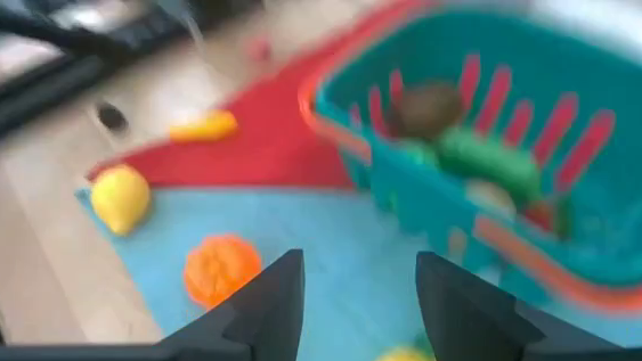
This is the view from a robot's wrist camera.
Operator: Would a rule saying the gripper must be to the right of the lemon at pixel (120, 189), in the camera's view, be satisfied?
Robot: Yes
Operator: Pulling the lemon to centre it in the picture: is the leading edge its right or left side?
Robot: Right
